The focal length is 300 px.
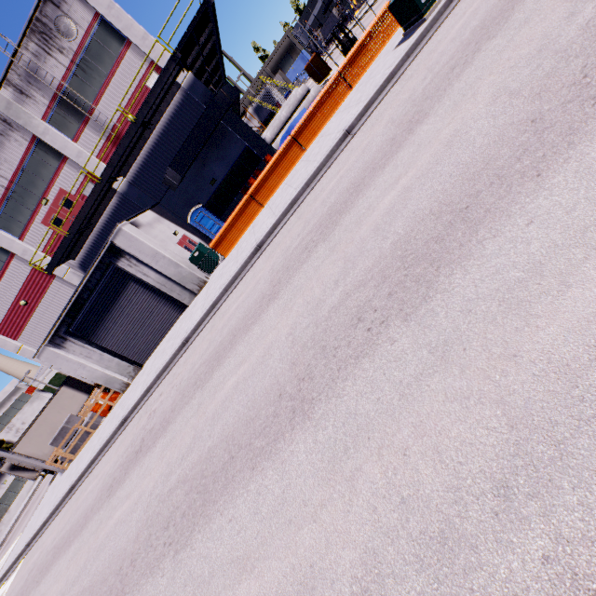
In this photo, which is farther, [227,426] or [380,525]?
[227,426]

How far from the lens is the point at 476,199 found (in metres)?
3.67

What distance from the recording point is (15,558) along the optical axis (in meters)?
15.8

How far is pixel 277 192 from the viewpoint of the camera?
1433 cm

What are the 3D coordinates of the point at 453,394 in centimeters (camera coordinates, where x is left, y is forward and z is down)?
(-134, 256, 83)

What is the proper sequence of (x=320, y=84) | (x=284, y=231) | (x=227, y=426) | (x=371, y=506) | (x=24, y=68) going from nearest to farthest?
(x=371, y=506) < (x=227, y=426) < (x=284, y=231) < (x=24, y=68) < (x=320, y=84)

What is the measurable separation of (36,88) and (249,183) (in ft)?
43.5

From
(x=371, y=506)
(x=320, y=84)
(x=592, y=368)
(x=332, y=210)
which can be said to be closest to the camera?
(x=592, y=368)

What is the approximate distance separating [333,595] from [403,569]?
28.4 inches

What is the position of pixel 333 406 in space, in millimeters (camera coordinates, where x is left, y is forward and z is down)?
(-438, 3639, 1325)

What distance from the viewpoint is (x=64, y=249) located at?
1864 centimetres

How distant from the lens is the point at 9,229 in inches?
809

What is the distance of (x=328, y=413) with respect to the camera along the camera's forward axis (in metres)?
3.64

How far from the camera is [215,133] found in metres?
20.2

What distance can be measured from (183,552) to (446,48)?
11.8m

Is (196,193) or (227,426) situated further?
(196,193)

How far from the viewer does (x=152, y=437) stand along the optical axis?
29.8 feet

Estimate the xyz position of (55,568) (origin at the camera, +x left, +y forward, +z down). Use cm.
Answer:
(776, 953, 865)

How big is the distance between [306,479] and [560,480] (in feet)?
7.68

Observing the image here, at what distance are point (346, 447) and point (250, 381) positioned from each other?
3.05 metres

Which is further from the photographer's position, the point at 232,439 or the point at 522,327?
the point at 232,439

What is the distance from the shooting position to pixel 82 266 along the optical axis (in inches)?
876

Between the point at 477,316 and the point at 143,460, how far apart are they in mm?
9409
